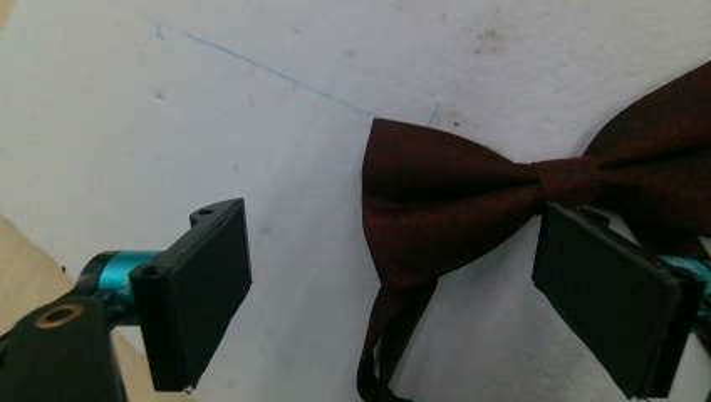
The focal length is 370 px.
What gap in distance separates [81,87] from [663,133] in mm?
250

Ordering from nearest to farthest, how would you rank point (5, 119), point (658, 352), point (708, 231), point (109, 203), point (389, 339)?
point (658, 352) → point (708, 231) → point (389, 339) → point (109, 203) → point (5, 119)

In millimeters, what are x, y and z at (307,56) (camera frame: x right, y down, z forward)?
(-21, -62, 156)

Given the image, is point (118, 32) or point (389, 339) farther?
point (118, 32)

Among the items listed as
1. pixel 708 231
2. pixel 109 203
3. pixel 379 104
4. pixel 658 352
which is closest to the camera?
pixel 658 352

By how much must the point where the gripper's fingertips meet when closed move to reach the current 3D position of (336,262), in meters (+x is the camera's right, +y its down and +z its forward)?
(-0.017, 0.016, 0.027)

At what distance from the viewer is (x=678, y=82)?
92mm

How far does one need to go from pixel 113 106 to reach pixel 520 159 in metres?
0.194

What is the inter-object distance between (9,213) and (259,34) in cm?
16.9

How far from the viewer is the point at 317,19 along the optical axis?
0.157 meters

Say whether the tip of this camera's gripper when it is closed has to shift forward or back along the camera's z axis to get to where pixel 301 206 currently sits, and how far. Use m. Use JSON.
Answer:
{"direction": "forward", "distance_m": 0.034}

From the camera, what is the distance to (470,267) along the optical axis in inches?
4.99

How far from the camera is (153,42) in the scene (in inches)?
7.20

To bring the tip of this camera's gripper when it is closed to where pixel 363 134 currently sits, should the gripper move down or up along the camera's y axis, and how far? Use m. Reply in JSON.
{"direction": "up", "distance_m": 0.034}

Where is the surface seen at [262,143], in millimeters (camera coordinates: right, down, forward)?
(-40, -25, 157)

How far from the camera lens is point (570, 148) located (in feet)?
0.401

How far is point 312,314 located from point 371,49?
0.355 ft

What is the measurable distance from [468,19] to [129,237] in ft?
0.577

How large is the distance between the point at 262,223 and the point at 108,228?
0.277ft

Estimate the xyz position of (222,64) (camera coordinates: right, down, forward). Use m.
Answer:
(-0.062, -0.064, 0.169)

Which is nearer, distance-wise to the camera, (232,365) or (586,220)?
(586,220)

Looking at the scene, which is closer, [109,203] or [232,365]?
[232,365]

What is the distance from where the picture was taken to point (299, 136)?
15.2 centimetres

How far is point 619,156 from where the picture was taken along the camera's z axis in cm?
9.1

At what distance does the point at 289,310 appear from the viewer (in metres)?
0.143

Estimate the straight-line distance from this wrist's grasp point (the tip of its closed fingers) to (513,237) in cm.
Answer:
4.6

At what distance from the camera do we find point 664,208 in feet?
0.291
